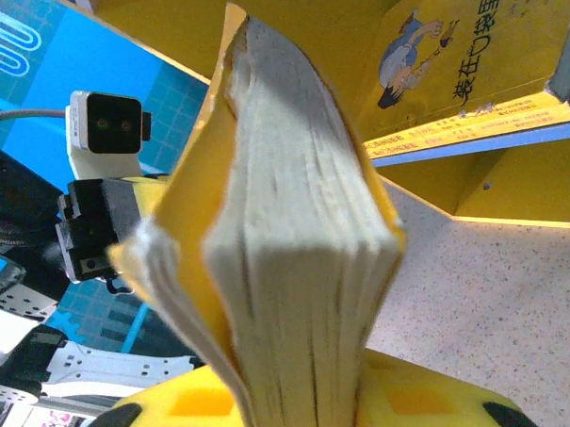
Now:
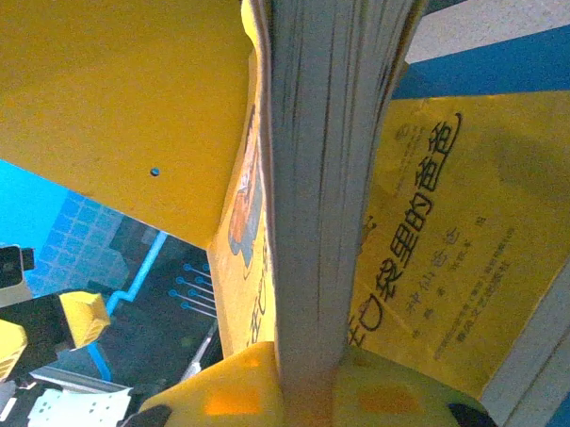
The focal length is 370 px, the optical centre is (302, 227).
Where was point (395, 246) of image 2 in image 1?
[482, 8]
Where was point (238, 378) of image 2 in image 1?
on the gripper
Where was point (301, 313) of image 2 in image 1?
moved
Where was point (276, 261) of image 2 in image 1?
moved
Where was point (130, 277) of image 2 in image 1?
hidden
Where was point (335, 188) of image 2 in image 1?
moved
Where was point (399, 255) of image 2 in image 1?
[488, 8]
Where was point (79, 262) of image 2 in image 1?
hidden
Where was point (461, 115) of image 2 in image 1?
out of view
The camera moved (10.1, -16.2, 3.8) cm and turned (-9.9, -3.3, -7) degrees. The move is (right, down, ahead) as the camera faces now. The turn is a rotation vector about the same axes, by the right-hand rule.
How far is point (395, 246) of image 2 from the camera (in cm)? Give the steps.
Same point in image 1: (482, 8)
Lens distortion: small
Corrected for the turn = (482, 8) rotated by (9.9, 3.3, 7) degrees = (569, -69)
Shift in y = -69 - 246 = -315 px
Pixels from centre = -69 - 227 = -296 px
Depth = (focal length * move down - pixels from centre * move ahead) / shift = (370 * (-16.2) - (-296) * 3.8) / (-315) = (-5994 - (-1124.8)) / (-315) = -4869.2 / (-315) = 15.5 cm
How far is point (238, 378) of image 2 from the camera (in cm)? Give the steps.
Same point in image 1: it moves with the camera, so can't triangulate
Depth: about 7.2 cm
